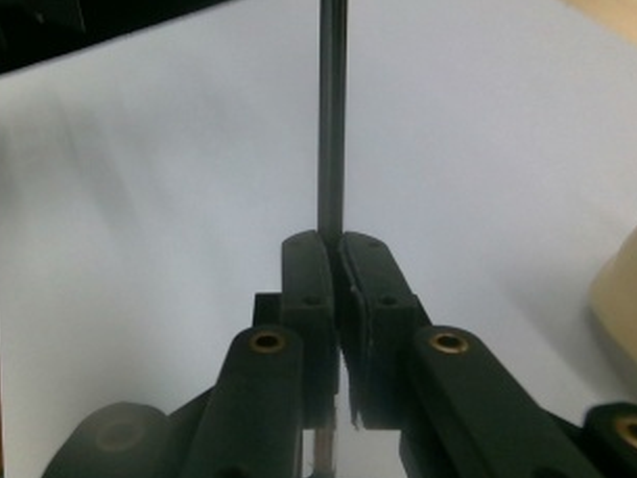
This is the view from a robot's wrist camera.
depth to the point at [74, 318]: 0.265 m
viewer distance to the point at [95, 374]: 0.245 m
depth reading for the point at [287, 176]: 0.318 m
farther from lens, the point at [439, 176] or the point at [38, 418]: the point at [439, 176]
excess range of the point at [606, 13] relative to the point at [500, 92]: 0.074 m
straight-line distance the point at [38, 418] to the point at [74, 318]: 0.059 m
the point at [95, 374] ↔ the point at [500, 92] distance: 0.337 m
